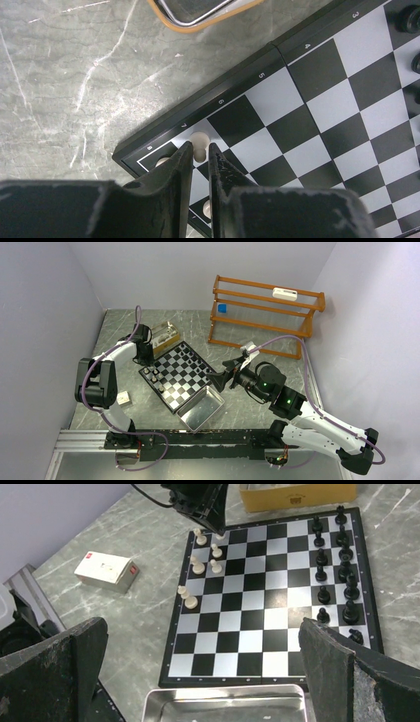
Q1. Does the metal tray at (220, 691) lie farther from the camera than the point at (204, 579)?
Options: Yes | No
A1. No

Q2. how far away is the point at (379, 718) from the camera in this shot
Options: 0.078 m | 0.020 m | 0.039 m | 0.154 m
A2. 0.078 m

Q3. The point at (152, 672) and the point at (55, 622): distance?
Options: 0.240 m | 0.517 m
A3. 0.240 m

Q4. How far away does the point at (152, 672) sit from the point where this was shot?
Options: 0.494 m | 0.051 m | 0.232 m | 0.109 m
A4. 0.494 m

